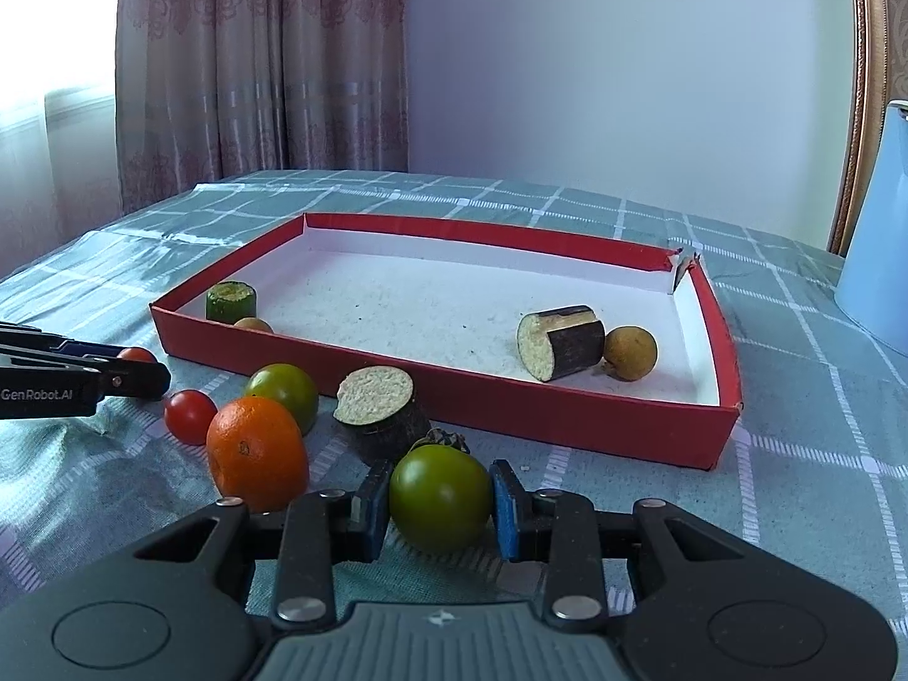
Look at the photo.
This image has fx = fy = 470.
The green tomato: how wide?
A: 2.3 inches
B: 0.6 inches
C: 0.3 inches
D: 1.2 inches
D: 1.2 inches
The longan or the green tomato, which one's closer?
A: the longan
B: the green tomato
B: the green tomato
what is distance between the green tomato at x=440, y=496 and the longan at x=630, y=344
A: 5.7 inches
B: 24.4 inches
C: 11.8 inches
A: 5.7 inches
